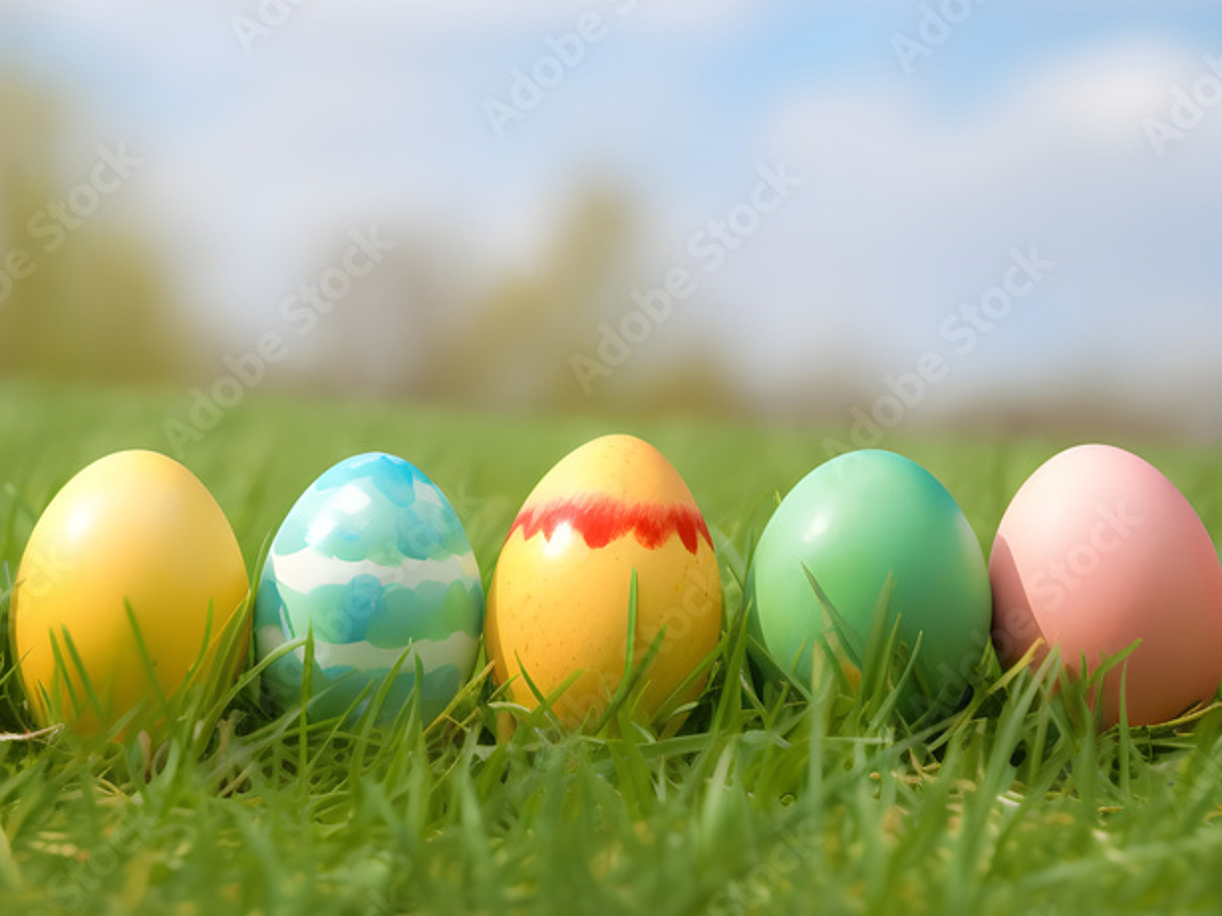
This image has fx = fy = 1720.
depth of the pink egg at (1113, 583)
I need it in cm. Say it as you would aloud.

Thirty-three centimetres

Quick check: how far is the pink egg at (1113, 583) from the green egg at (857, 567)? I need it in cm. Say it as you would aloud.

Five centimetres

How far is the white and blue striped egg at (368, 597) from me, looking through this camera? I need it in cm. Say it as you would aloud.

Thirty-two centimetres

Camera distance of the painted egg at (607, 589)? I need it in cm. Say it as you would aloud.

Thirty-two centimetres

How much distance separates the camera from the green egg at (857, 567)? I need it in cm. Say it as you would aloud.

Thirty-three centimetres

